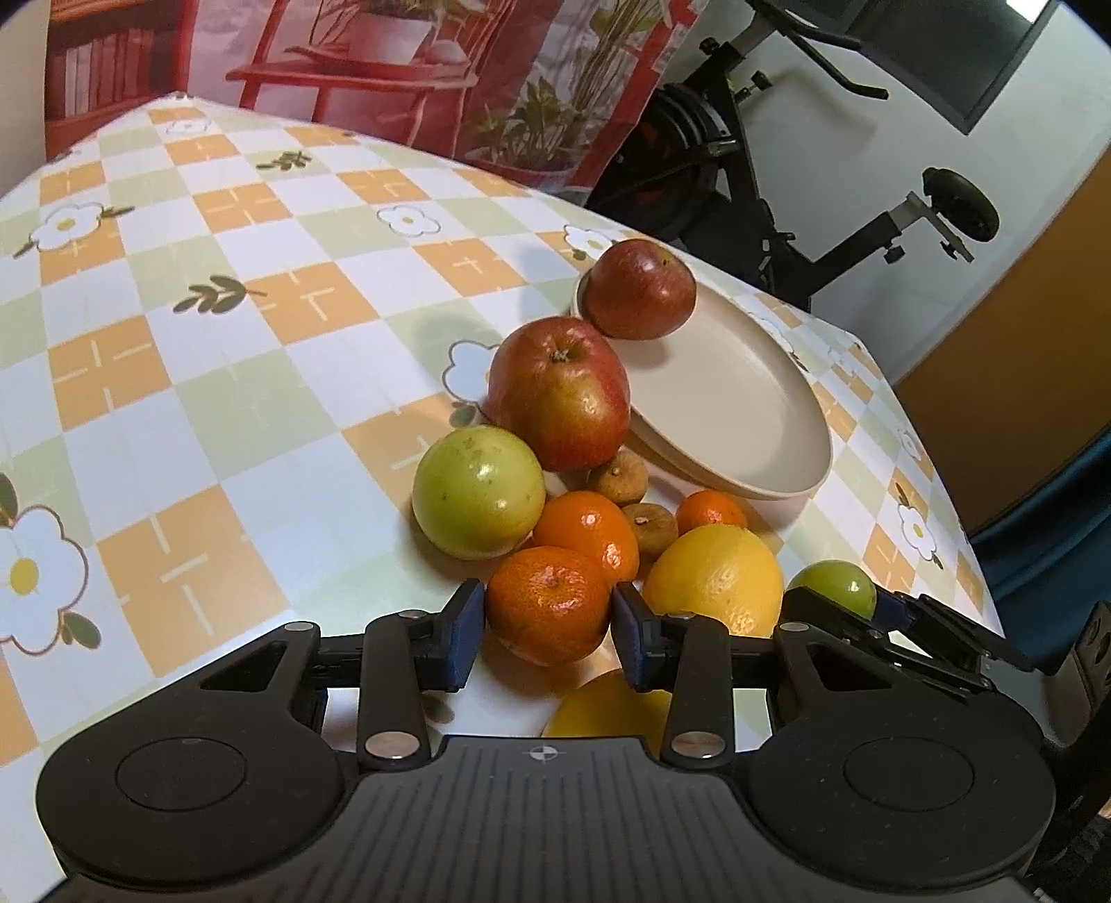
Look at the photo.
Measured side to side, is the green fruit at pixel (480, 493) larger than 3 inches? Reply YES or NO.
NO.

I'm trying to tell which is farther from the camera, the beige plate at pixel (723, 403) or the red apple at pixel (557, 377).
The beige plate.

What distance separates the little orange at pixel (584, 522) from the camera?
7 inches.

